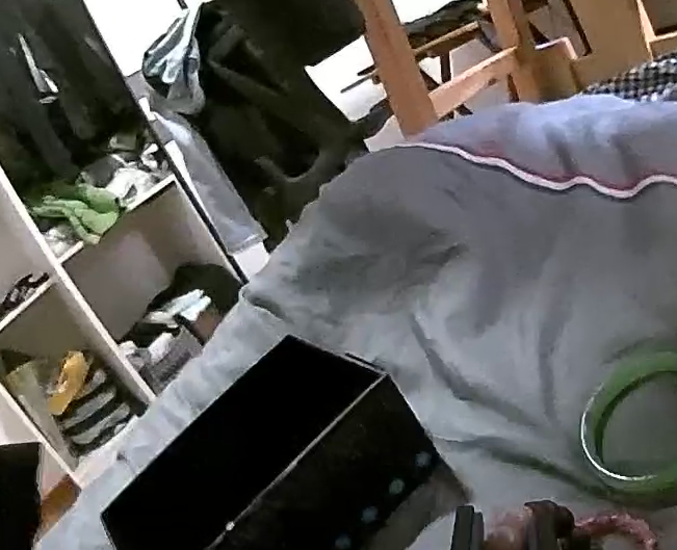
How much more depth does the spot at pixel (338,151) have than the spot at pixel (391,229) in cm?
approximately 112 centimetres
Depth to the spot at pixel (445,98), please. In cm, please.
approximately 86 centimetres
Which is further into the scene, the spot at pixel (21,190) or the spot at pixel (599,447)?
the spot at pixel (21,190)
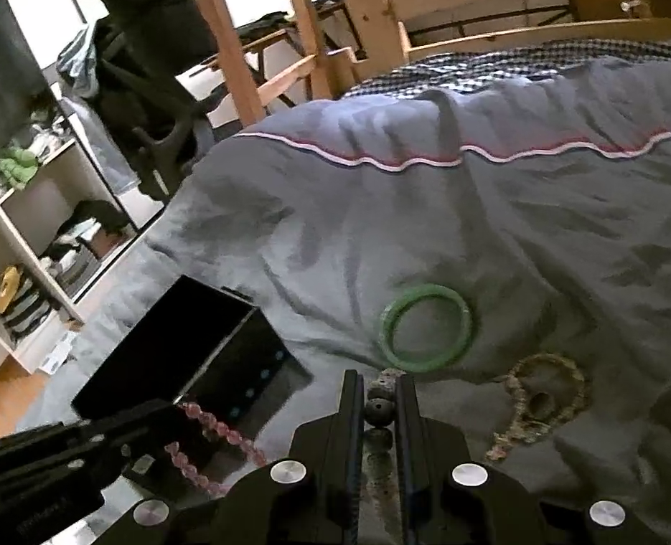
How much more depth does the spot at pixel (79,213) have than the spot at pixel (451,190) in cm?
approximately 185 centimetres
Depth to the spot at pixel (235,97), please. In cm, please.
approximately 80 centimetres
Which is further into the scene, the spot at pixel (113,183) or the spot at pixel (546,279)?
the spot at pixel (113,183)
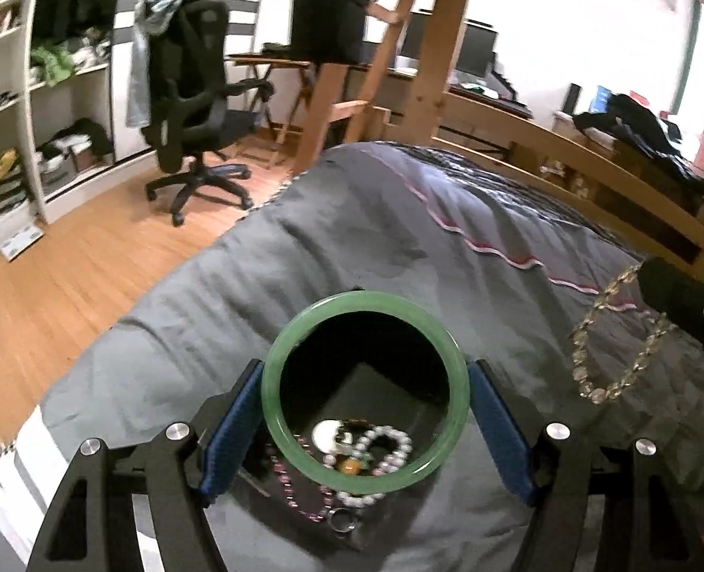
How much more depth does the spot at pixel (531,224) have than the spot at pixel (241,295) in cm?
approximately 28 centimetres
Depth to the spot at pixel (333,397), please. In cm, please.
approximately 27 centimetres
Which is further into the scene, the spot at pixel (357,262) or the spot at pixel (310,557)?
the spot at pixel (357,262)
